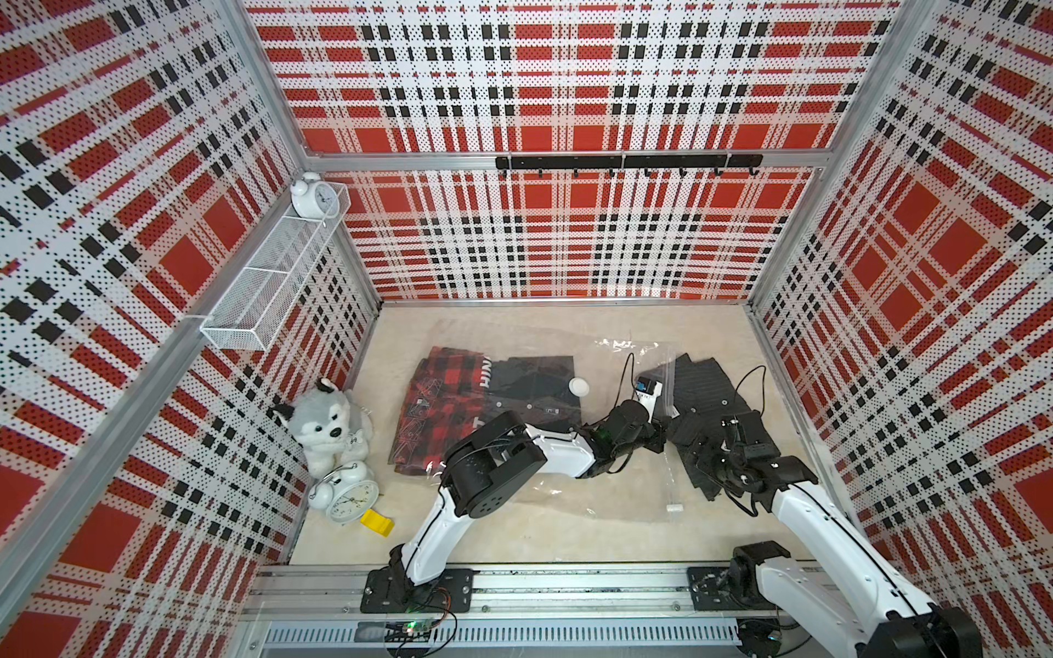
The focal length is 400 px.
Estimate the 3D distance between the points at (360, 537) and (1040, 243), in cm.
121.3
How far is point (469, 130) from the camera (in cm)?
87.9
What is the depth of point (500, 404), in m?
0.977
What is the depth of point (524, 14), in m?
0.724
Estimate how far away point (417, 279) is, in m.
1.224
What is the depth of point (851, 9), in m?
0.725
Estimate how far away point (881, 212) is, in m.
0.807
